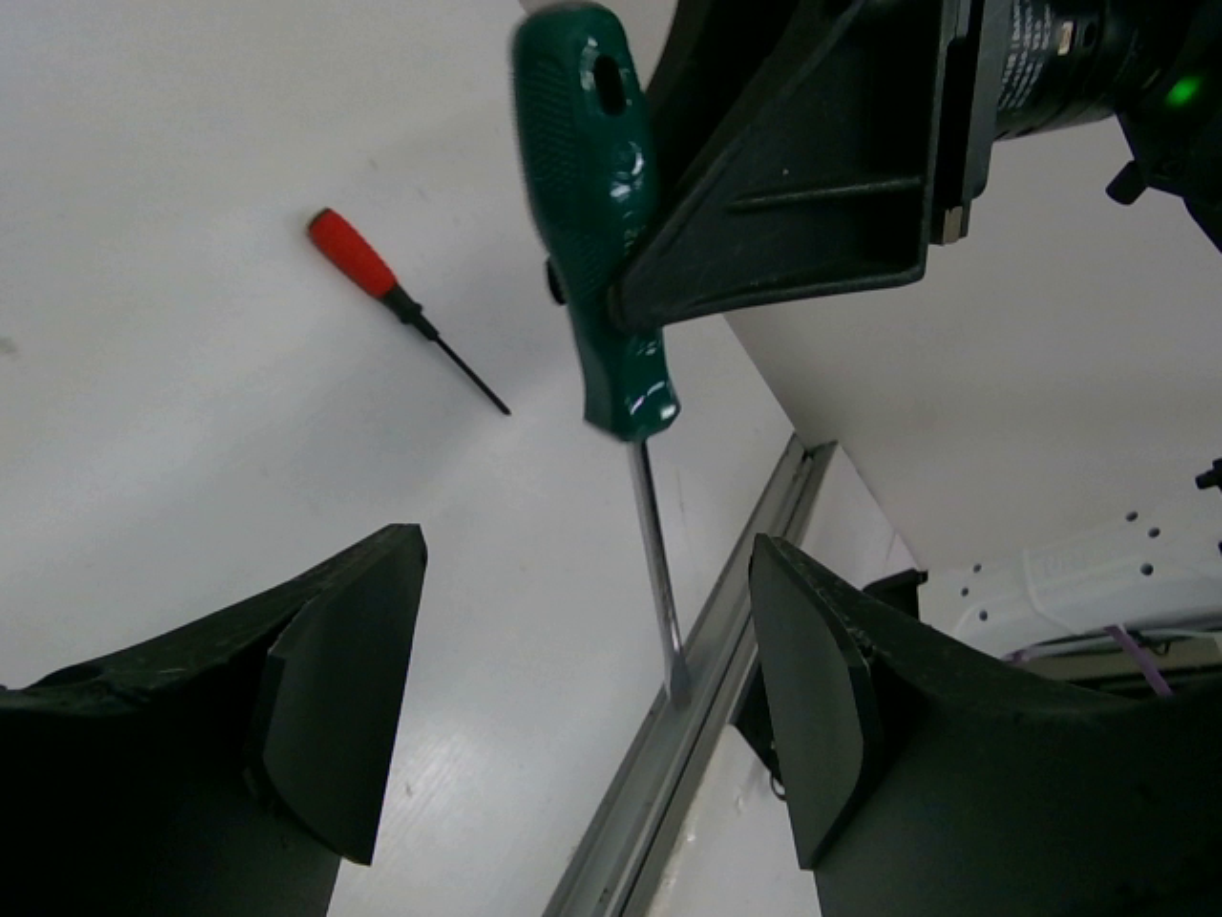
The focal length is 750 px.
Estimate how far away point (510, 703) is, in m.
0.435
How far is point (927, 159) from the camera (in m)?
0.171
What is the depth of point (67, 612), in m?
0.298
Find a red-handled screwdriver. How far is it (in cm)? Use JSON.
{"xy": [333, 234], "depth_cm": 43.1}
